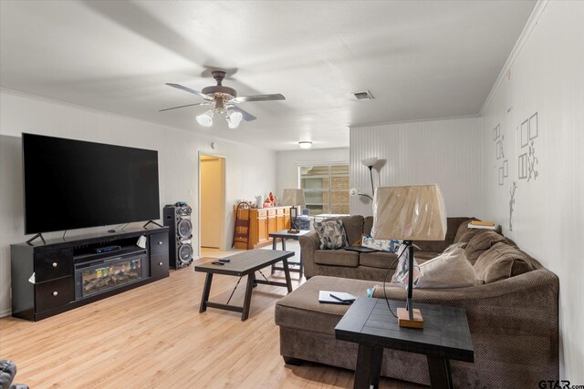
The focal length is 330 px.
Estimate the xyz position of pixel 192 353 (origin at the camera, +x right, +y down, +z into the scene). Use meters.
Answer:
(-0.78, 1.26, 2.59)

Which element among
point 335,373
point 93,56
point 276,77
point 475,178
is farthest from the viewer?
point 475,178

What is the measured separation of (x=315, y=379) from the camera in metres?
2.22

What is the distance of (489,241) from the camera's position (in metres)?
2.76

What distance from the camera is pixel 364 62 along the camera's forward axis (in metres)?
2.83

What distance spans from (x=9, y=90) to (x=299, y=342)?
3.93 m

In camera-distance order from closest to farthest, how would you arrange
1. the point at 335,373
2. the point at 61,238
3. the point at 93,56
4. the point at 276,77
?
the point at 335,373
the point at 93,56
the point at 276,77
the point at 61,238

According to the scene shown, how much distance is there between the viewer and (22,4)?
1.95 meters

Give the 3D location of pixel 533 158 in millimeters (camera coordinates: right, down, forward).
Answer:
(1641, -248, 2225)

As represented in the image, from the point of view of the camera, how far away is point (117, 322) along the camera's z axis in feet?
10.6

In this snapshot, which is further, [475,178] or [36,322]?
[475,178]

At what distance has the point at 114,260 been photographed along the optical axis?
4082mm

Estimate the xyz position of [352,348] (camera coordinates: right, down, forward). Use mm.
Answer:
(409, 1039, 2205)

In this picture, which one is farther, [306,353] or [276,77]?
[276,77]

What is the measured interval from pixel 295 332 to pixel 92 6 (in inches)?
98.4

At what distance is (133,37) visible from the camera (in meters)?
2.36

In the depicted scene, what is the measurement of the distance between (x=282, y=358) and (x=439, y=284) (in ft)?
4.24

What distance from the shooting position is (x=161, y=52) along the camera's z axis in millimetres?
2600

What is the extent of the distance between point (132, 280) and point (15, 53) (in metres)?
2.88

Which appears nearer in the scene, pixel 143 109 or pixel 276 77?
pixel 276 77

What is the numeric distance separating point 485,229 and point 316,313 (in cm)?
229

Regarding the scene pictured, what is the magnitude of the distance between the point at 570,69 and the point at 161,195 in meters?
5.21

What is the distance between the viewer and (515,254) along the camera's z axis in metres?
2.13
